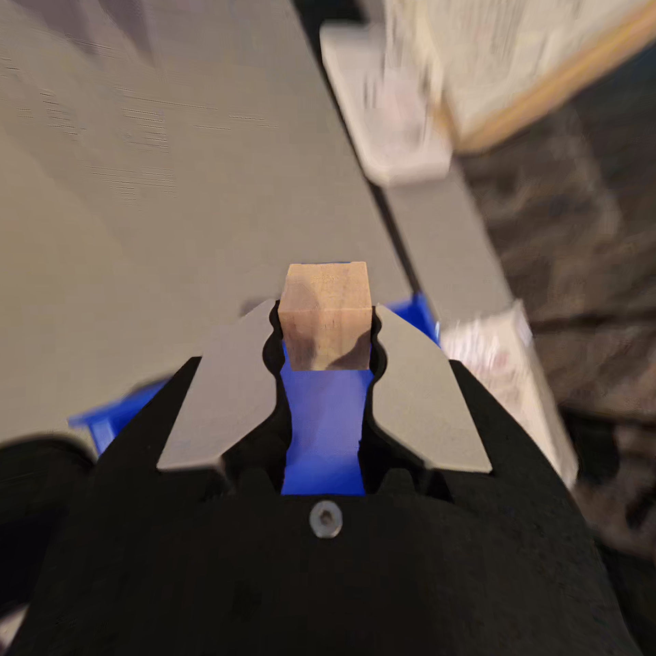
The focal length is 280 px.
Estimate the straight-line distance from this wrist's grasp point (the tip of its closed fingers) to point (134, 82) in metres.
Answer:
0.364

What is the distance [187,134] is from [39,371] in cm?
28.1

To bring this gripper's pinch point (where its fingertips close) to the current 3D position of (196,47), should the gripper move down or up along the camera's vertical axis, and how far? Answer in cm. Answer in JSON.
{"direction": "up", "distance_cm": 32.3}

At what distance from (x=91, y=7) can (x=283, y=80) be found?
206 millimetres

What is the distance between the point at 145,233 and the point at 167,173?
2.86 inches

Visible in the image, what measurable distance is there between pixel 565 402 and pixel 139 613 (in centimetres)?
200.9

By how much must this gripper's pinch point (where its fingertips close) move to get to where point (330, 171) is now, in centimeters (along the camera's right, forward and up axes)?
(0.3, 22.3, 19.8)

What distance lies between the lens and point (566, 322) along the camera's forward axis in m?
0.834

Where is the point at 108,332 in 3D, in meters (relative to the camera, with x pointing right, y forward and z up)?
(-0.208, 0.261, -0.004)

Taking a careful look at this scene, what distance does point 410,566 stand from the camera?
0.142 ft

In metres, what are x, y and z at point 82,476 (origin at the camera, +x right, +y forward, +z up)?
(-0.204, 0.229, -0.123)

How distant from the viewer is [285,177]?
13.50 inches

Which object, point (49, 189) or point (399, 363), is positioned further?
point (49, 189)

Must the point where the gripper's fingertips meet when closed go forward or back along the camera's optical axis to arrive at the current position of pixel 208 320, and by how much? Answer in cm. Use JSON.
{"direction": "forward", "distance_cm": 14.8}

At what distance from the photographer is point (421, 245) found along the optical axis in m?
0.401

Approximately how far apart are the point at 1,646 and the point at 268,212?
0.443 m

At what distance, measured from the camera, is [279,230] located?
1.087 feet

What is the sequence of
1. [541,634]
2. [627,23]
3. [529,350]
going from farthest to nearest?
[529,350]
[627,23]
[541,634]

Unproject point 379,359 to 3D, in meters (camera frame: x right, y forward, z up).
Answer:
(0.018, 0.097, -0.011)

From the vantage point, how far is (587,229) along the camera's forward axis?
1823 mm

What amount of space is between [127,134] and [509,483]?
0.413 m

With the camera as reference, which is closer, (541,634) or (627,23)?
(541,634)

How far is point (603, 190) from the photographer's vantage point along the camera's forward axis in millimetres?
1973

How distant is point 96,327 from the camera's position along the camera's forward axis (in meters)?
0.258

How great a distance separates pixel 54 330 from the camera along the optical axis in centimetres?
24.7

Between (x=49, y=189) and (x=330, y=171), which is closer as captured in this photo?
(x=49, y=189)

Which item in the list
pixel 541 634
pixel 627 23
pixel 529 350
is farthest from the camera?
pixel 529 350
